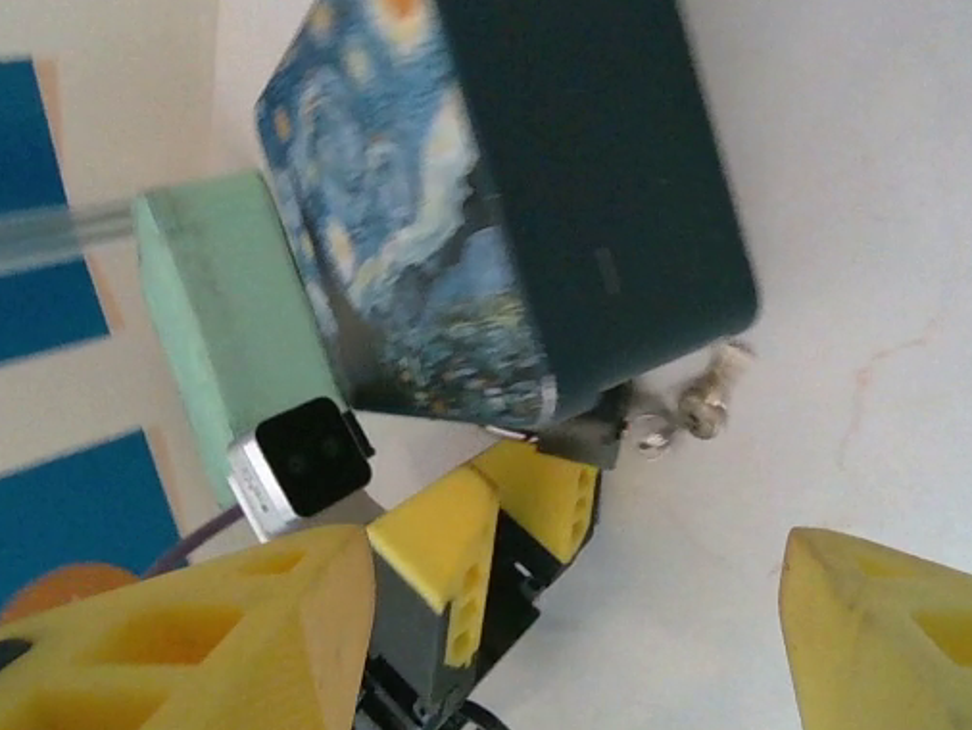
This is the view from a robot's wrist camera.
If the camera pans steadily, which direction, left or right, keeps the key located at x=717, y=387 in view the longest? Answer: right
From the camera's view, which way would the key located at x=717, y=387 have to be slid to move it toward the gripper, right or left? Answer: left
